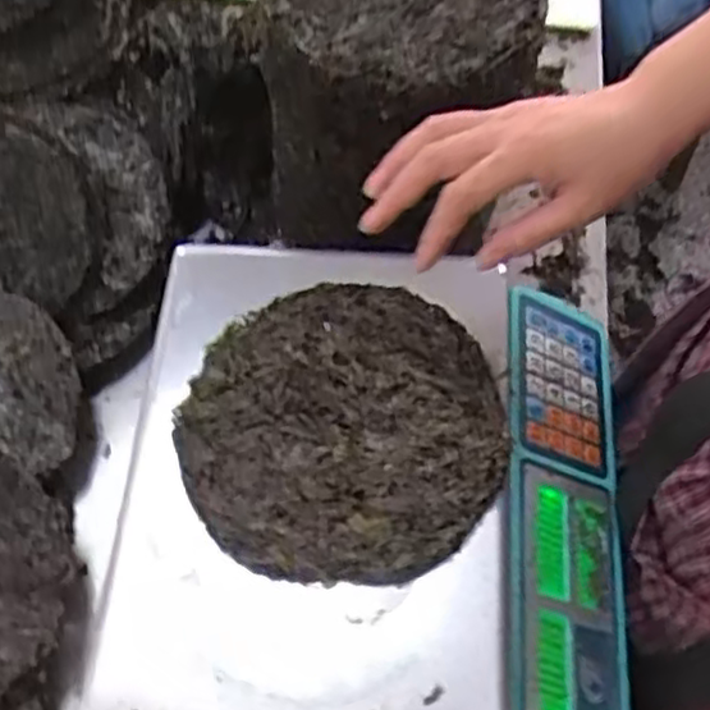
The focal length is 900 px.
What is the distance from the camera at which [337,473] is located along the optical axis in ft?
1.739

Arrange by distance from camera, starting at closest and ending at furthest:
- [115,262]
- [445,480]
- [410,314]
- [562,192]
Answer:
[562,192], [445,480], [410,314], [115,262]

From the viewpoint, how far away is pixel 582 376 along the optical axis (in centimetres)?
64.4

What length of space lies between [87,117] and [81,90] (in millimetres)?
39

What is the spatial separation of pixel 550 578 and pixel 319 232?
1.196 feet

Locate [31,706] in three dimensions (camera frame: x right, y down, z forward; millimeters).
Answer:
(-223, 243, 607)

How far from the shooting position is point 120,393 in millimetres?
774

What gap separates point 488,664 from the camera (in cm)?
48.6

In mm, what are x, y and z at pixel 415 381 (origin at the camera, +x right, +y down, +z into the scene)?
(38, 17, 563)

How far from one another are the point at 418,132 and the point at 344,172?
22.6 cm

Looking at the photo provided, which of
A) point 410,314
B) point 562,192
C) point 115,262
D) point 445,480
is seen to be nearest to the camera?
point 562,192

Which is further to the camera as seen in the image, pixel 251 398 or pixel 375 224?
pixel 251 398

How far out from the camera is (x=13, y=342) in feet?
2.392

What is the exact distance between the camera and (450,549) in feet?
1.670

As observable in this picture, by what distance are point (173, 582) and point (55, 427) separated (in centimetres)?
25.4

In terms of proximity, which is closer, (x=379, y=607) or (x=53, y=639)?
(x=379, y=607)

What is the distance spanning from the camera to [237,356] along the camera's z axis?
1.895 feet

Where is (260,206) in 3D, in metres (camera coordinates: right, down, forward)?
(-0.092, -0.143, 0.876)

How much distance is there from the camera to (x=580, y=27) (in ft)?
3.345

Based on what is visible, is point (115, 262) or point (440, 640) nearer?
point (440, 640)

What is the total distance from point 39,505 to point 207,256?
22.6 centimetres

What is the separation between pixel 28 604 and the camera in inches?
24.57

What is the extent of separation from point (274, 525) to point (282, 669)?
0.080 meters
